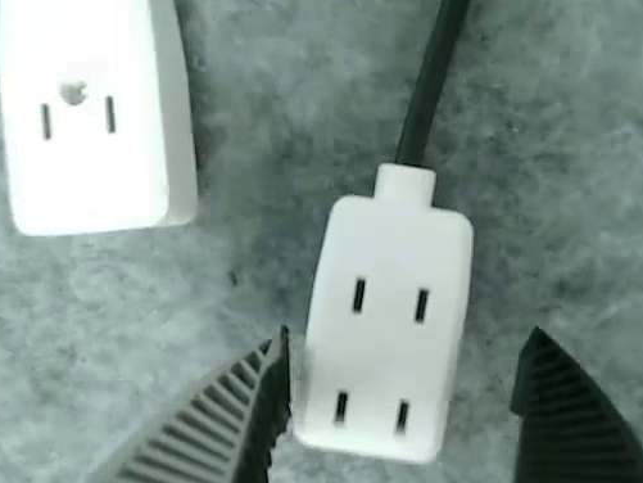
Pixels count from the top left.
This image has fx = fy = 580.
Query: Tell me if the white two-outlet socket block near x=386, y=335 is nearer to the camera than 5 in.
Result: yes
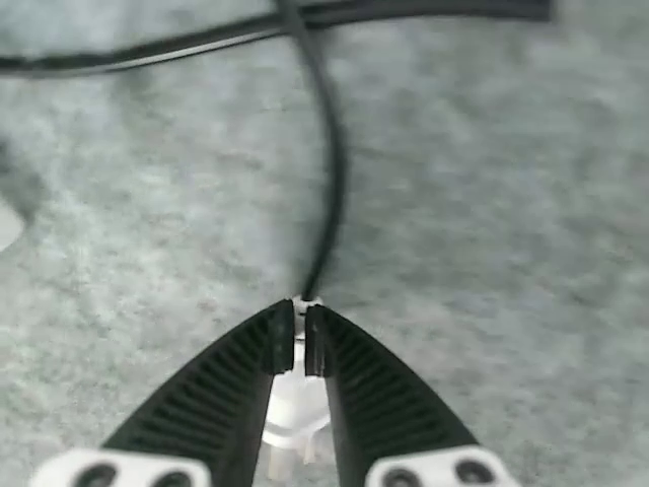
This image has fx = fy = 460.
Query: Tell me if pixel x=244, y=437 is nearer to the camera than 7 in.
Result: yes
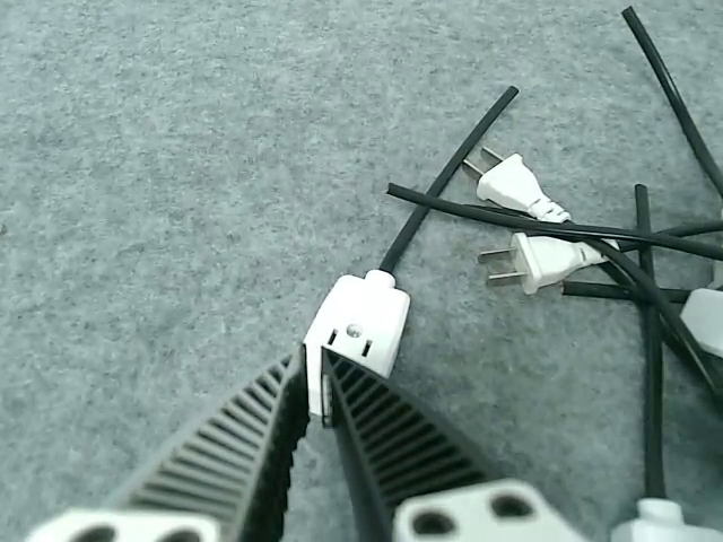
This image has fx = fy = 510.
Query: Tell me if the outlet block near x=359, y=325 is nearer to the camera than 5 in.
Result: no
